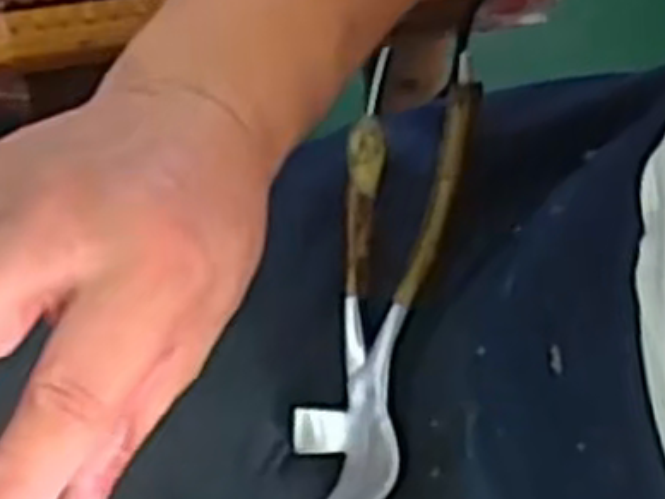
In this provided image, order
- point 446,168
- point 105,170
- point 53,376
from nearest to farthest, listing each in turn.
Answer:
point 53,376 → point 105,170 → point 446,168

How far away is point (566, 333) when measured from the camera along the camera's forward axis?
40.8 cm

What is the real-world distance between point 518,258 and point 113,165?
21.7cm

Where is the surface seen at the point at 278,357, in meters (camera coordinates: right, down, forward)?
(-0.023, 0.046, 0.540)

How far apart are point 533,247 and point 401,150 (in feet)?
0.382

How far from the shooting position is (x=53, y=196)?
0.297m

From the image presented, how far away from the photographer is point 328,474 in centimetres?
52.4

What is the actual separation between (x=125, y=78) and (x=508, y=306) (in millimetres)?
190

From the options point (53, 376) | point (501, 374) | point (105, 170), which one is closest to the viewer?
point (53, 376)

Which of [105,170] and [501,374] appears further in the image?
[501,374]

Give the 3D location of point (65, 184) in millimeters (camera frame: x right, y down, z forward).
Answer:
(-65, -16, 301)

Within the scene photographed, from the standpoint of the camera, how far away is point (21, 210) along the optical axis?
294 mm

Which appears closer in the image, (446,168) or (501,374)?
(501,374)

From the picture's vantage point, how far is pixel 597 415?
38.7 centimetres

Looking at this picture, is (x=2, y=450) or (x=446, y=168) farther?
(x=446, y=168)

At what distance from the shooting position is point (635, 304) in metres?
0.382

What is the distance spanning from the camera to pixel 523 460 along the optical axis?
0.424 m

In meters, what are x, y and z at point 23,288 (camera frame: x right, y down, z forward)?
(-0.071, 0.009, 0.283)

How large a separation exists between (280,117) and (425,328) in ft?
0.588

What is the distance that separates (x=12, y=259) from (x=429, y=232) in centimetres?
26.2

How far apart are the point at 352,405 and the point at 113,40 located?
283 millimetres

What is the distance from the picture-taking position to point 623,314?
0.384 meters

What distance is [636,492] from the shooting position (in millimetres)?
372
